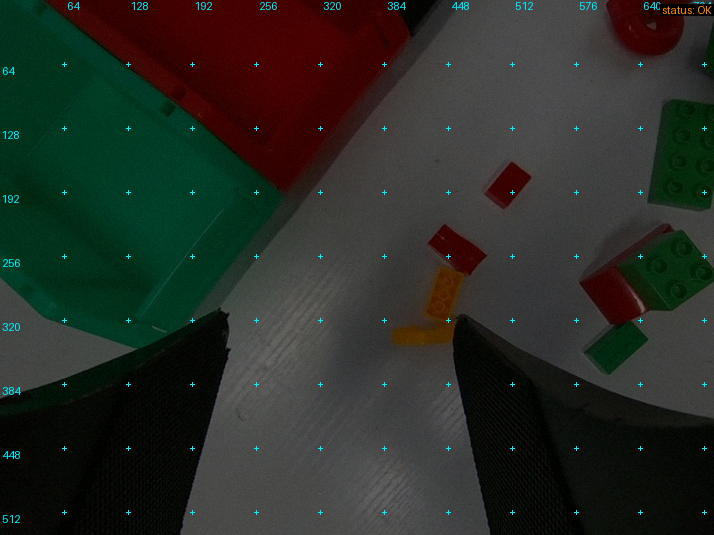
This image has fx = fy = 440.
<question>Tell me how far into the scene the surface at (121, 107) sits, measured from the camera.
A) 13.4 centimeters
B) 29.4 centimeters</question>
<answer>B)</answer>
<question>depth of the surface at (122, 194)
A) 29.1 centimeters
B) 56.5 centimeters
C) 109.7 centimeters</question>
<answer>A)</answer>
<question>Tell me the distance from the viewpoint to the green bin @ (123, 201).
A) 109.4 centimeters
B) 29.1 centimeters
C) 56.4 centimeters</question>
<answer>B)</answer>
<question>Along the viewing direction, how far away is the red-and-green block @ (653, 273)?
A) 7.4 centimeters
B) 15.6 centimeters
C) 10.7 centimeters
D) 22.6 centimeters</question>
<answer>D)</answer>
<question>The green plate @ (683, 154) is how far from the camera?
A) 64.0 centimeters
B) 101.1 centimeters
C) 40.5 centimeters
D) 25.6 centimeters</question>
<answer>D)</answer>
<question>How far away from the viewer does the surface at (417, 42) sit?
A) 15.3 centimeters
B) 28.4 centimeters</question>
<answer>B)</answer>
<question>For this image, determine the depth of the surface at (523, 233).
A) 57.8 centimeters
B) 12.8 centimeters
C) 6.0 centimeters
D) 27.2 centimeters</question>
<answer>D)</answer>
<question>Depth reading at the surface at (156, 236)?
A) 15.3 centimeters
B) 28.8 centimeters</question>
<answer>B)</answer>
